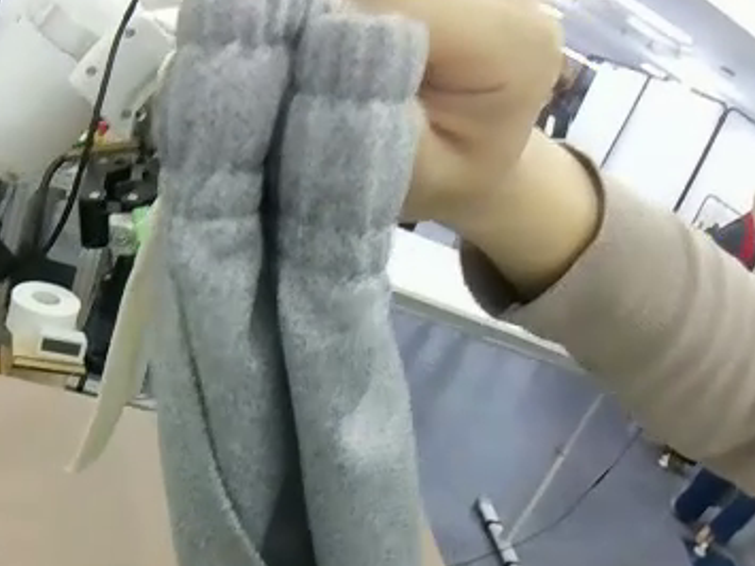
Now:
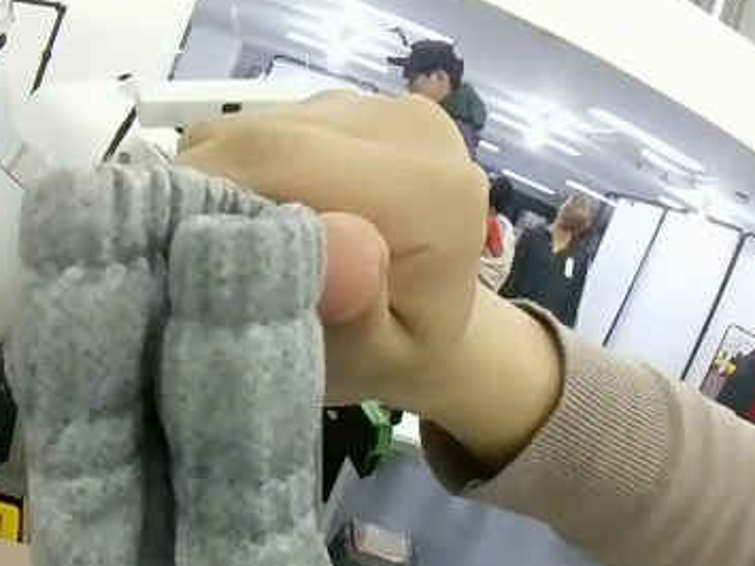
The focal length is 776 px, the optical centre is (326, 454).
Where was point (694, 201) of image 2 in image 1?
[678, 71]
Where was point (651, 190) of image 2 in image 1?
[635, 57]
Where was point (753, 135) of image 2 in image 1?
[744, 13]
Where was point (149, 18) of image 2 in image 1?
out of view
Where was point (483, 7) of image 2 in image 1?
out of view
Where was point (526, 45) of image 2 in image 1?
out of view
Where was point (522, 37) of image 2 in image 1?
out of view
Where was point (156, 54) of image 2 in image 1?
out of view
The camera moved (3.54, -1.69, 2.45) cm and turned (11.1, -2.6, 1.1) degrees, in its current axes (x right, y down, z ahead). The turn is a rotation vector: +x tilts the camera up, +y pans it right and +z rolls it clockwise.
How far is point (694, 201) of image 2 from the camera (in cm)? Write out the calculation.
In image 1: (678, 71)
Lens distortion: too large to triangulate
Estimated depth ≈ 549.5 cm
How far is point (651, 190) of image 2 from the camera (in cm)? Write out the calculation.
In image 1: (635, 57)
Lens distortion: too large to triangulate
Estimated depth ≈ 580.2 cm
